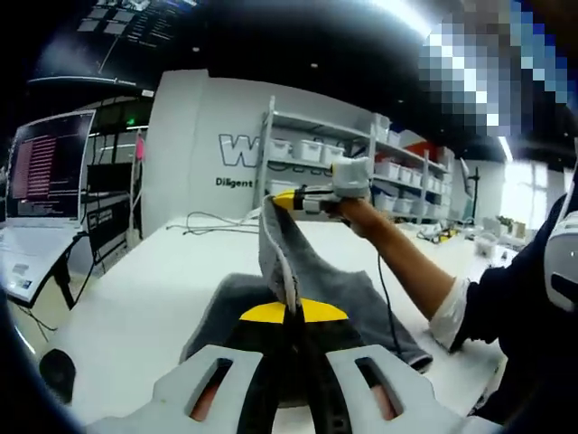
please estimate depth for pixel (368, 114)
1. 3.16 m 2. 2.00 m
Answer: 1
Tell me which of pixel (327, 325) and pixel (184, 221) sits nearer to the lens.
1. pixel (184, 221) 2. pixel (327, 325)
Answer: 2
Could you estimate how far pixel (406, 147) is from the camera?
1. 3.62 m 2. 1.94 m
Answer: 1
Verify: pixel (447, 175) has smaller depth from the camera than pixel (353, 113).
1. Yes 2. No
Answer: 2
